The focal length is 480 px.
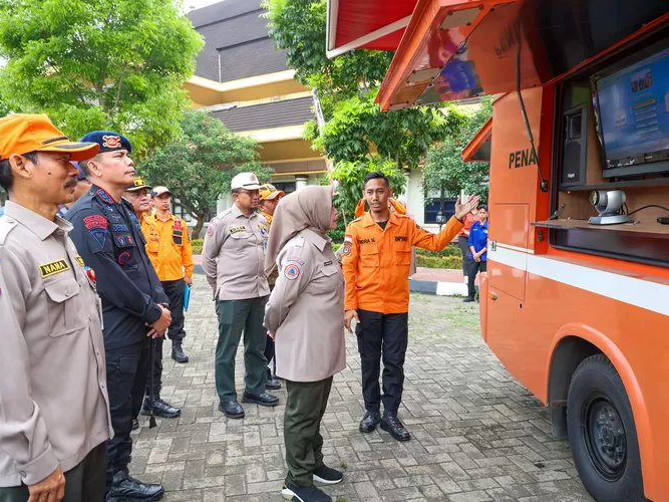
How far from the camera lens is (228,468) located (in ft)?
10.8

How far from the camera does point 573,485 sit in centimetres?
302

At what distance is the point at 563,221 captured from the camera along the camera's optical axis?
302 cm

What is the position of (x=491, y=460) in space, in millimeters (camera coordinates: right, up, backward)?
(1120, -1486, -3358)

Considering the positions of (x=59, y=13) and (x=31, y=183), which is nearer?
(x=31, y=183)

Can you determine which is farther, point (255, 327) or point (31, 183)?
point (255, 327)

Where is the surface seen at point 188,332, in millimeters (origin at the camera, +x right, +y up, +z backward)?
(-2185, -1222, -7182)

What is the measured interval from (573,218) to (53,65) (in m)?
10.6

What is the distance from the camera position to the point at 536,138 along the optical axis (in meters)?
3.37

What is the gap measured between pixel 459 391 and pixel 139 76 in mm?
9433

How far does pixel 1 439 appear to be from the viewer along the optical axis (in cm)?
145

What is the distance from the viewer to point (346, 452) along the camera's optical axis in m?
3.50

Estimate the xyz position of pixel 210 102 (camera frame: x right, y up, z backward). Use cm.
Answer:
(-650, 775, -2514)

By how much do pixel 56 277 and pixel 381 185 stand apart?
247cm

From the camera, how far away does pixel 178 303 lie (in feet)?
18.4

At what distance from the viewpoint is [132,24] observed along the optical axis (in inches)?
394

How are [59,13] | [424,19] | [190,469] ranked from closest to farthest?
[424,19] < [190,469] < [59,13]

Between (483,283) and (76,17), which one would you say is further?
(76,17)

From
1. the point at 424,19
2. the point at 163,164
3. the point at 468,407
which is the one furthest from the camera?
the point at 163,164

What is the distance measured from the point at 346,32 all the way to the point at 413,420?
3.37 meters

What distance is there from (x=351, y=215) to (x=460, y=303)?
9.71ft

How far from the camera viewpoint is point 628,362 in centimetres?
235

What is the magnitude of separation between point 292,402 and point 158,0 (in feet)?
33.8
